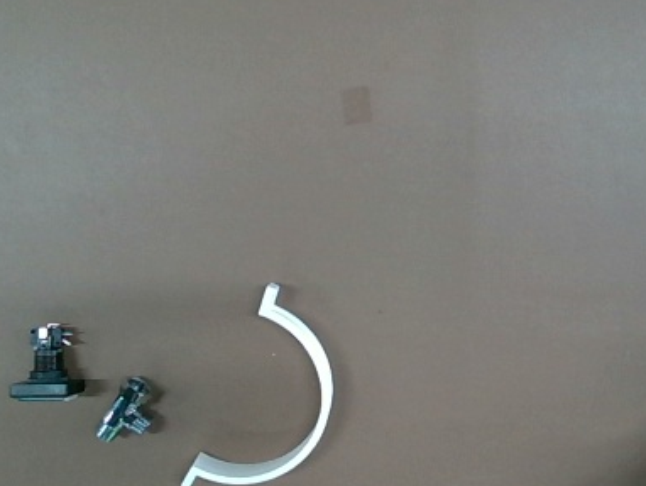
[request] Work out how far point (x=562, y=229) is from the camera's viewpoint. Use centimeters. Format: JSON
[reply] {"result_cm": 54.3}
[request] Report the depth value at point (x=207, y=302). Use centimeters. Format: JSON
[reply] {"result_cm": 57.8}
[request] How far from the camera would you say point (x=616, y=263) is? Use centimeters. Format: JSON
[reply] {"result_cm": 54.1}
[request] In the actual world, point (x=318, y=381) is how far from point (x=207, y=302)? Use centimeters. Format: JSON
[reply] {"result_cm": 11.9}
